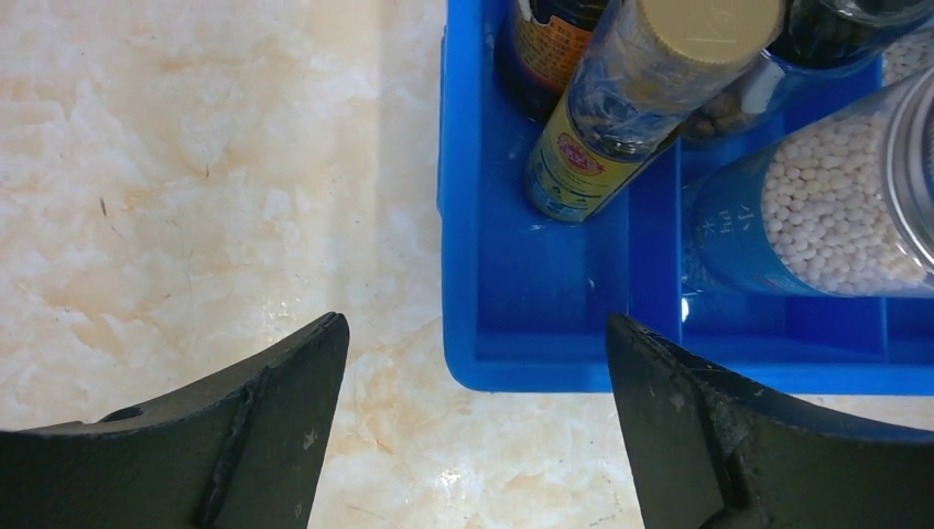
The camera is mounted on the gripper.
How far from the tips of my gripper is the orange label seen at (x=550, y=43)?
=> 0.104 m
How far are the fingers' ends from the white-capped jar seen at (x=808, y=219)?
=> 0.107 m
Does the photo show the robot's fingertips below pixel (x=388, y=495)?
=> no
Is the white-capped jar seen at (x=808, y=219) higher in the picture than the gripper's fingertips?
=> yes
